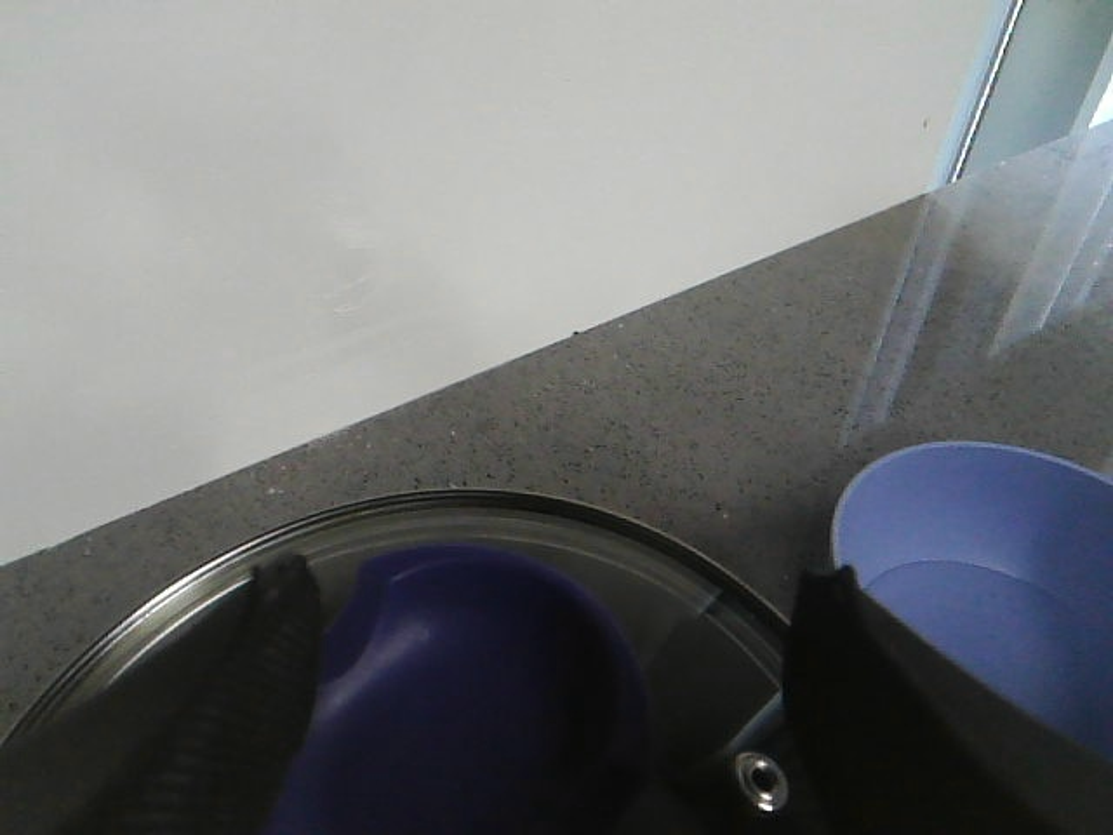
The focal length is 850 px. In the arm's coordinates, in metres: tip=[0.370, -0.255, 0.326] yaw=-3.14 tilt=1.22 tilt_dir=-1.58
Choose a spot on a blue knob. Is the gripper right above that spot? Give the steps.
Blue knob: at (470, 696)
Spot straight below the gripper: (536, 806)
Error right in the image ≈ -0.013 m
Error up in the image ≈ 0.019 m
Image right, in the arm's axes = (cos(yaw), sin(yaw)) = (cos(-3.14), sin(-3.14)) = (-1.000, -0.002)
Image up, in the arm's axes = (-sin(yaw), cos(yaw)) = (0.002, -1.000)
Move = error right × image right + error up × image up = -0.013 × (-1.000, -0.002) + 0.019 × (0.002, -1.000) = (0.013, -0.019) m
Goal = tip + move = (0.370, -0.255) + (0.013, -0.019) = (0.383, -0.274) m
Distance to move = √(0.013² + (-0.019)²) = 0.023 m
Lined up (within 0.02 m)? 0.023 ≥ 0.02, so no
